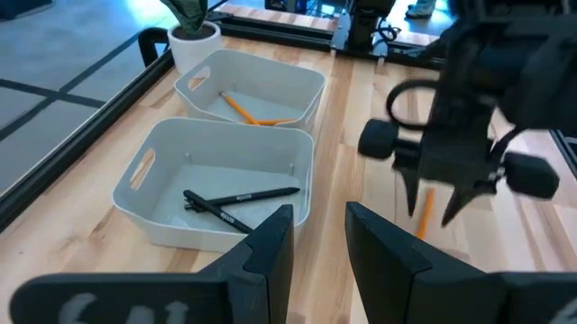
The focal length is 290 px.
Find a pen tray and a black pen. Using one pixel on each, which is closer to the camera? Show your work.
Pen tray: at (219, 158), depth ≈ 40.3 cm
Black pen: at (193, 197), depth ≈ 35.4 cm
Depths: 35.4 < 40.3
Closer: black pen
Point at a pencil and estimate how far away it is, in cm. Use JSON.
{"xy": [229, 99], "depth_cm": 50.9}
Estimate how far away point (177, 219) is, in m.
0.353
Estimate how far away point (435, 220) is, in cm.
37.7
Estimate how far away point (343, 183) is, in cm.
41.1
